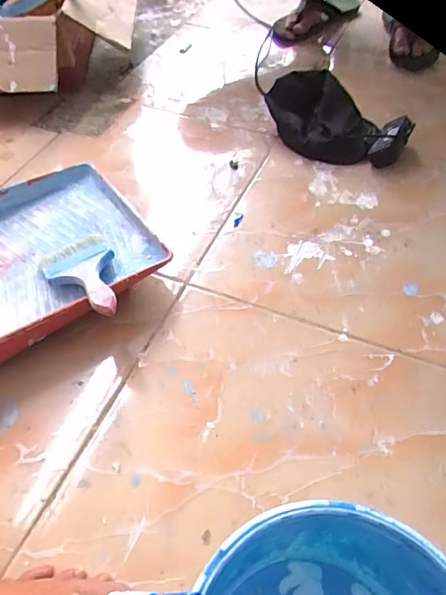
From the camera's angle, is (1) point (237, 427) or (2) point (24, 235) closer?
(1) point (237, 427)

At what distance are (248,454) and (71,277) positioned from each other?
0.31 metres

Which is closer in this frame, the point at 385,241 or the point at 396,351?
the point at 396,351

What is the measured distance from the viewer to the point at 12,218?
72.3cm

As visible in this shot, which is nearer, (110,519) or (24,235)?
(110,519)

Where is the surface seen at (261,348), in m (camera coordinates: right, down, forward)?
(0.049, 0.066, 0.603)

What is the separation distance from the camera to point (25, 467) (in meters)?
0.51

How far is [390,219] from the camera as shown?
741 millimetres

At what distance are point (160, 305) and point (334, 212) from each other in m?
0.33

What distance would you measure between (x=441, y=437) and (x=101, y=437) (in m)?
0.39

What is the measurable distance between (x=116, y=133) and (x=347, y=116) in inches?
17.11

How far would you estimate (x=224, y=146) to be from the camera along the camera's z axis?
3.016 feet

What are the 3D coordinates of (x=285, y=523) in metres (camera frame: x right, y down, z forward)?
(0.042, 0.150, 0.310)

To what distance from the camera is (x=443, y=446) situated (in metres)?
0.52

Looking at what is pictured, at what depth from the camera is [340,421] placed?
0.54 meters

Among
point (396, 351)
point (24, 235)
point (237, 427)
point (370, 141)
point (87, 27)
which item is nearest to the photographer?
point (237, 427)

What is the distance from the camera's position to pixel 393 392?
1.835ft

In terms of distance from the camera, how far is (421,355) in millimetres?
590

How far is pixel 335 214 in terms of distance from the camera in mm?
755

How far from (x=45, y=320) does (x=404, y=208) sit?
22.50 inches

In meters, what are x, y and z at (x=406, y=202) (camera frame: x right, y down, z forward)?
(0.302, -0.157, 0.769)

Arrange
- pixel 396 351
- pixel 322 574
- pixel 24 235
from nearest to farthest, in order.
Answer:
1. pixel 322 574
2. pixel 396 351
3. pixel 24 235

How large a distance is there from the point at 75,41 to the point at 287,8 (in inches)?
26.43
